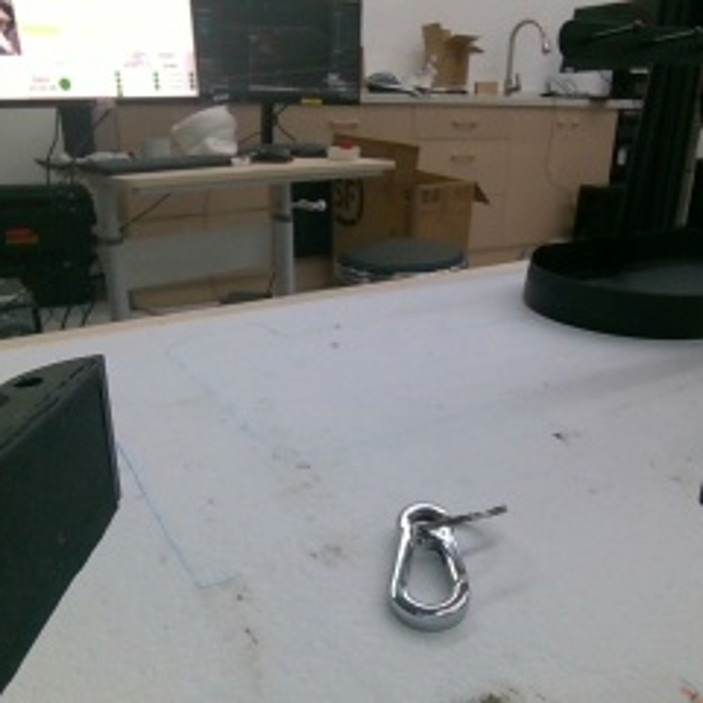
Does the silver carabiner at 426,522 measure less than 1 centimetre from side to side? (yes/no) no
